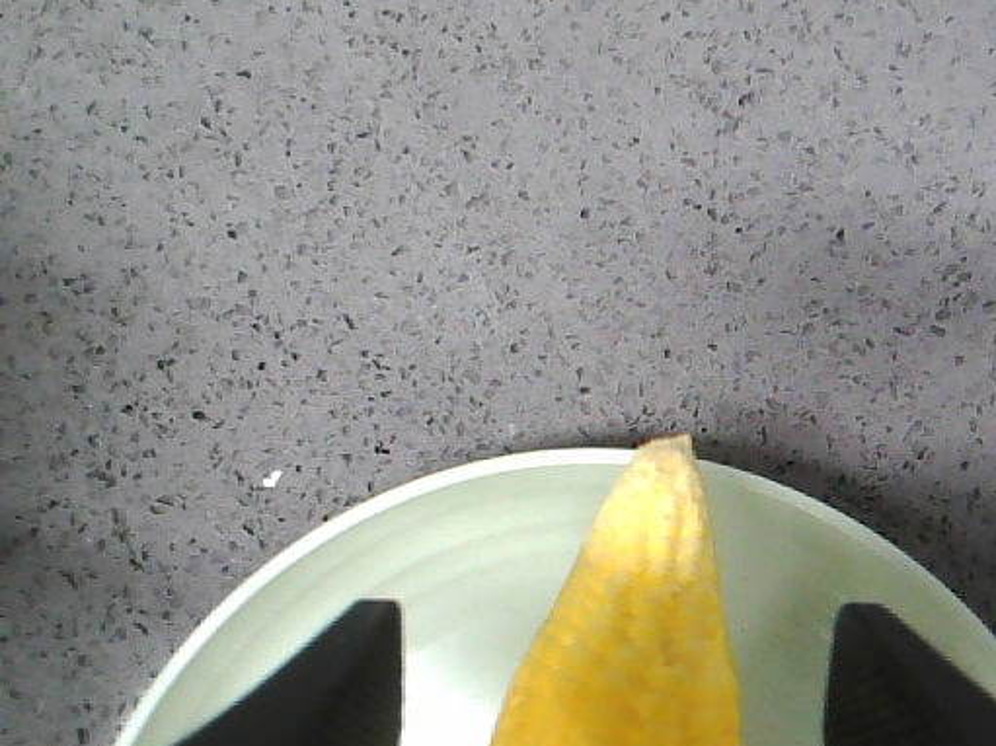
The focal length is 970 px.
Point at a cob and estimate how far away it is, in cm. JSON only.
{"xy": [626, 737], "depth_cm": 14.3}
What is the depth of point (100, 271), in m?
0.22
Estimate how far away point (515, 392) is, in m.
0.22
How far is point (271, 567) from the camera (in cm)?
18.8
